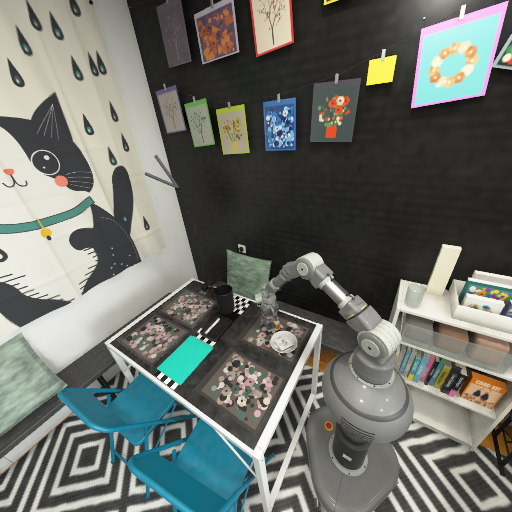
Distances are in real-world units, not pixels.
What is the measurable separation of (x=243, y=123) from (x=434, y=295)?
1541 millimetres

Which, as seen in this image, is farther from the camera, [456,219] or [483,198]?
[456,219]

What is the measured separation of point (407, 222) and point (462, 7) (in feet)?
2.80

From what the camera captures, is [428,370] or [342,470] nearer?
[342,470]

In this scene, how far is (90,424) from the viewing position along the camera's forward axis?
3.226 feet

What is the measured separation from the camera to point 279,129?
1.38 metres

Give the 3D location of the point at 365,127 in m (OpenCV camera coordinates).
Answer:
(0.566, -0.664, 1.185)

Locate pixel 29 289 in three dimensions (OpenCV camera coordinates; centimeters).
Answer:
(-140.1, 20.7, 141.8)

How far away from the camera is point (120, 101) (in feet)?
5.36

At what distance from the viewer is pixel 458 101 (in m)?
0.97

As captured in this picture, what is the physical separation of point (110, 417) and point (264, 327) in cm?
88.2

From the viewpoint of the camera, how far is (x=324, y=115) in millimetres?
1227

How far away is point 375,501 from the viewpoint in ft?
3.55

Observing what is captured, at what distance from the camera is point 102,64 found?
1499 mm

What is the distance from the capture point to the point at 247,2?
1.20 m

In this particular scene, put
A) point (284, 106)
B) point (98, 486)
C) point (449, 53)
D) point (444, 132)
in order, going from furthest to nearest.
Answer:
point (98, 486)
point (284, 106)
point (444, 132)
point (449, 53)

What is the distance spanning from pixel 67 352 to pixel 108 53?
6.946 feet

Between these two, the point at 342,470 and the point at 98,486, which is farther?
the point at 98,486

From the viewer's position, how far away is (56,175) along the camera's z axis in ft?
4.66

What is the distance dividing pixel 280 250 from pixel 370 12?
136.4cm

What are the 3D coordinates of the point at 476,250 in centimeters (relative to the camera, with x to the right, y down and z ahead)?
(113.4, -2.8, 117.9)

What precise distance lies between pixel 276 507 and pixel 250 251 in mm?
1639

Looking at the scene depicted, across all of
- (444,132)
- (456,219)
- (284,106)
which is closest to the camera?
(444,132)
